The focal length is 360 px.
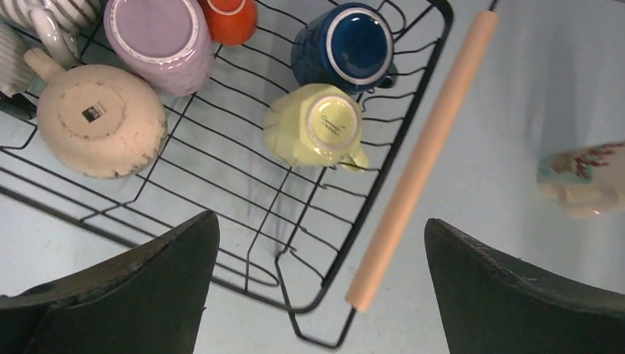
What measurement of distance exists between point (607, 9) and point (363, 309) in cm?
62.9

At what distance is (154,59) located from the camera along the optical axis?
31.4 centimetres

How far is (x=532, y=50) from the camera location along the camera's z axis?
1.700 ft

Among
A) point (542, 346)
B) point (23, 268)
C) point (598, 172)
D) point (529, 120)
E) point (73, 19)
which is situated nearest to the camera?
point (542, 346)

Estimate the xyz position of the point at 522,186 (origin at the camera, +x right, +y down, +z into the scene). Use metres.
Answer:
(0.305, 0.013, 0.509)

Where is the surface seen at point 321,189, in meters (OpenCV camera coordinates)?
(0.011, 0.016, 0.450)

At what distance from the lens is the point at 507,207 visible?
50.3cm

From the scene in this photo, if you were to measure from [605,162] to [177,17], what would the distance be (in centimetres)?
49.1

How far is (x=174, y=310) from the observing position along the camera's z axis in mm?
108

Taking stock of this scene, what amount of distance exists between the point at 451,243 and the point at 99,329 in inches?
3.91

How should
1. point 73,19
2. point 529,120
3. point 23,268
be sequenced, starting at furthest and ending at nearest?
point 529,120, point 23,268, point 73,19

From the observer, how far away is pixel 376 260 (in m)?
0.255

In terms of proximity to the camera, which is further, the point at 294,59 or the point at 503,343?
the point at 294,59

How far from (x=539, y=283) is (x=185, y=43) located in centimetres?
32.4

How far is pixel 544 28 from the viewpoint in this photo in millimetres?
524

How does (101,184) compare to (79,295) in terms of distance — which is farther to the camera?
(101,184)

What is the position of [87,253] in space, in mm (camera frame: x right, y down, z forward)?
(-246, 84, 396)

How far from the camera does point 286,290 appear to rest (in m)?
0.435

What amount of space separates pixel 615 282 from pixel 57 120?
2.466 feet

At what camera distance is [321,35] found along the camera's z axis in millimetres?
336

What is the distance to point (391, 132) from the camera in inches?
18.52

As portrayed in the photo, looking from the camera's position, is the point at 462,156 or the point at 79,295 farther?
the point at 462,156

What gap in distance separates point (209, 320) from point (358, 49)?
0.341m
